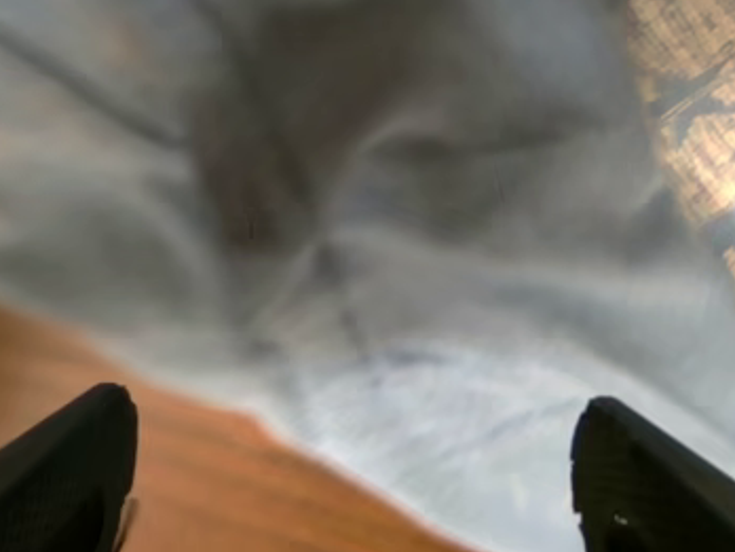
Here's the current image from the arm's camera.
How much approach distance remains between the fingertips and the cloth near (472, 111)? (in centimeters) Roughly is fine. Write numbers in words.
Five centimetres
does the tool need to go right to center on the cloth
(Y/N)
Y
